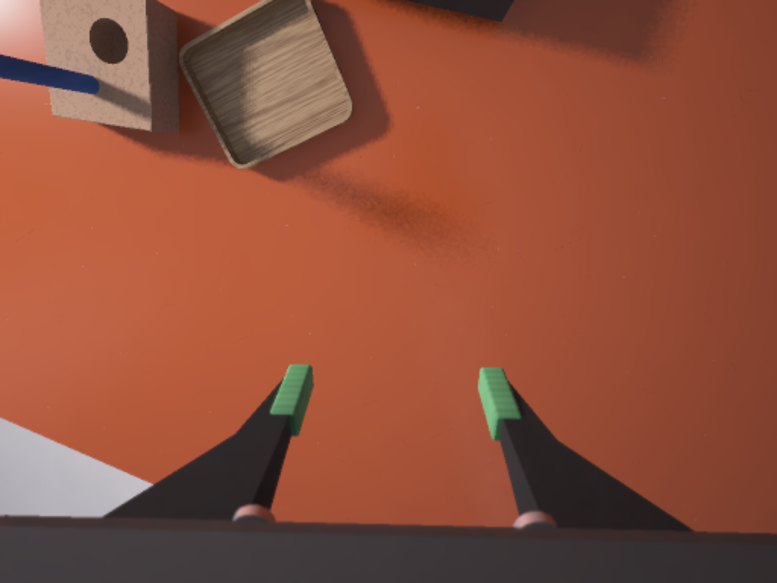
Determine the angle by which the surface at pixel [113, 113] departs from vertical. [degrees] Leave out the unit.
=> 90
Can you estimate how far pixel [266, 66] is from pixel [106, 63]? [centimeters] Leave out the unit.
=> 7.7
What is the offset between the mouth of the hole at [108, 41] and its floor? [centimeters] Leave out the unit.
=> 1.6
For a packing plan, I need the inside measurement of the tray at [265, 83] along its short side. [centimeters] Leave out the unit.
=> 6.2
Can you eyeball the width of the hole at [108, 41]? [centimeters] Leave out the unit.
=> 2.0
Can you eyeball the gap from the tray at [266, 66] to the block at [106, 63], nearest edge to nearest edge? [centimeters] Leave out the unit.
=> 0.7
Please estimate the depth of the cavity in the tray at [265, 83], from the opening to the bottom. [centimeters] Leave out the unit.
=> 0.8
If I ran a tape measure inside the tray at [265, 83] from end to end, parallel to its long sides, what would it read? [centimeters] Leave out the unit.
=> 7.2
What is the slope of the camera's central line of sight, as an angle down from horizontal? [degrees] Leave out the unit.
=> 71
